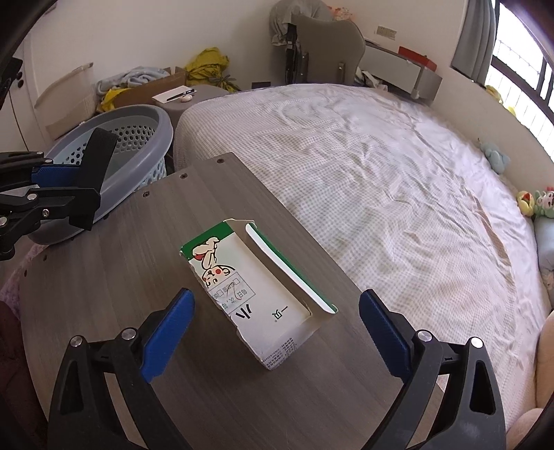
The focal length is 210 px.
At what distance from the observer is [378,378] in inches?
4.14

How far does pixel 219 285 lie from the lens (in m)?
0.111

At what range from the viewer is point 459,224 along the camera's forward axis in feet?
1.135

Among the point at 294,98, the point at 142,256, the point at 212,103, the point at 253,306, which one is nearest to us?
the point at 253,306

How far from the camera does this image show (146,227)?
15.6 centimetres

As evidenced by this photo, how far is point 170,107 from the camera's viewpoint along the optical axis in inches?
25.19

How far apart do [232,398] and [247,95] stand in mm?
693

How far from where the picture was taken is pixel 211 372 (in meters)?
0.103

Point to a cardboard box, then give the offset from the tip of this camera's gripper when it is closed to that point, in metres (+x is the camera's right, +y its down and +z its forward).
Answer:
(149,93), offset (-0.617, -0.703, 0.592)

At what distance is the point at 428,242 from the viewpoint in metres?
0.304

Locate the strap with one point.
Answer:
(99, 155)

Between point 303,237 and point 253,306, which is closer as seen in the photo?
point 253,306

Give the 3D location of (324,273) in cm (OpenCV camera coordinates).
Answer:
(3.4, 3.0, 15.0)

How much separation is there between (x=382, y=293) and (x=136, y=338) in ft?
0.890

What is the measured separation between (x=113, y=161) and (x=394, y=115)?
0.921 meters

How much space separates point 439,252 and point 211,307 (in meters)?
0.366

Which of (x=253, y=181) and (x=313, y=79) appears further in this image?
(x=313, y=79)

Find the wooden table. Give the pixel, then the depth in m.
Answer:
(104, 277), 0.125 m

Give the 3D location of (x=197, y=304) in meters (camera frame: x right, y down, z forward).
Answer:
(-0.053, 0.048, 0.127)

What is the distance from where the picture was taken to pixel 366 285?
0.833 ft
